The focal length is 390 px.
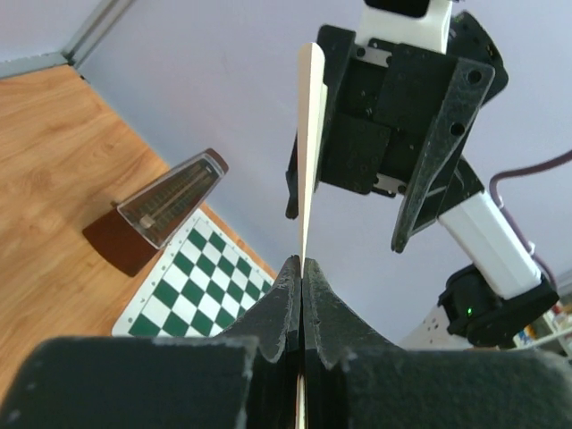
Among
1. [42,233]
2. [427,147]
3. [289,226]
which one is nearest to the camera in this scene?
[427,147]

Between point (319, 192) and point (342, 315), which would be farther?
point (319, 192)

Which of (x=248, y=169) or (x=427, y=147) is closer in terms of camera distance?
(x=427, y=147)

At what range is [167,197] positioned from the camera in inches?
20.10

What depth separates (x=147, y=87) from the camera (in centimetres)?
77.0

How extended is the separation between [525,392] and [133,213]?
535 millimetres

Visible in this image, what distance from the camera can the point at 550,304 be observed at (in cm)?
44.7

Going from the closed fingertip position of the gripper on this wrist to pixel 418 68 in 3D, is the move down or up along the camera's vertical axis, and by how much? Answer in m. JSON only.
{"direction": "up", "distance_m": 0.107}

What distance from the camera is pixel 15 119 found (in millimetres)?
547

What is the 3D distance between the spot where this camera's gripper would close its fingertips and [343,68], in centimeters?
13.7

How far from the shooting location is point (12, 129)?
533 mm

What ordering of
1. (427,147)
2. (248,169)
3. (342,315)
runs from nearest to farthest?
(342,315) < (427,147) < (248,169)

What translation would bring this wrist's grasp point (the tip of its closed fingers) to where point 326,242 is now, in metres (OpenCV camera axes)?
(0.089, 0.047, 0.748)

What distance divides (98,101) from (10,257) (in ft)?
1.21

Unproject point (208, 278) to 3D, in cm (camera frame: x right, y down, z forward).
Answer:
(-13.3, 11.1, 67.7)

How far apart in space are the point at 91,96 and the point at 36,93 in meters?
0.11

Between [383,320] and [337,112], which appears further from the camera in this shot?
[383,320]

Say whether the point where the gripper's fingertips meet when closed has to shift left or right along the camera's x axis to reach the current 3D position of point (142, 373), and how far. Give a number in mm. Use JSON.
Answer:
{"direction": "left", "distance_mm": 18}

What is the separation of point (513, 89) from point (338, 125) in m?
0.56

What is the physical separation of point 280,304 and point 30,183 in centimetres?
53.1

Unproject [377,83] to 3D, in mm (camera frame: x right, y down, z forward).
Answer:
(59, -84, 247)

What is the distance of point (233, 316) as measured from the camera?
0.67 metres

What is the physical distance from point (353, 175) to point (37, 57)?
0.65 m

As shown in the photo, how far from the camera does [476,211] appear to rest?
0.38 meters

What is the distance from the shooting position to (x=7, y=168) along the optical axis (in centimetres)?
49.7

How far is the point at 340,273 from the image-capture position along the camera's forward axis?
936mm

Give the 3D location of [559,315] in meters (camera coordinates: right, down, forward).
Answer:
(2.941, 1.094, 3.969)
